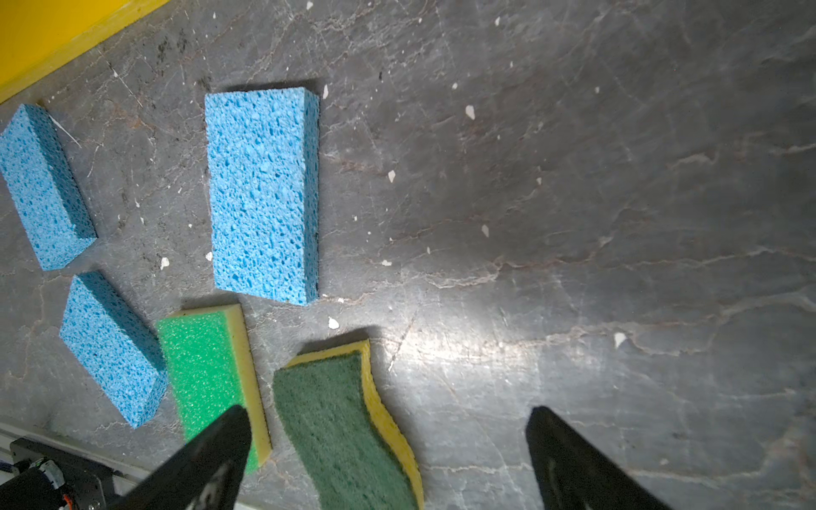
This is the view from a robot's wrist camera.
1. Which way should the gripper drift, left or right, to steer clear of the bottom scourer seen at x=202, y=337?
right
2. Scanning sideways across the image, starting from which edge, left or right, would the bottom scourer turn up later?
right
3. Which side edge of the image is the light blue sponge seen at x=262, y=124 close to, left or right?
left
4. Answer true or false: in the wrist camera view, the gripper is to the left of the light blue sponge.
false
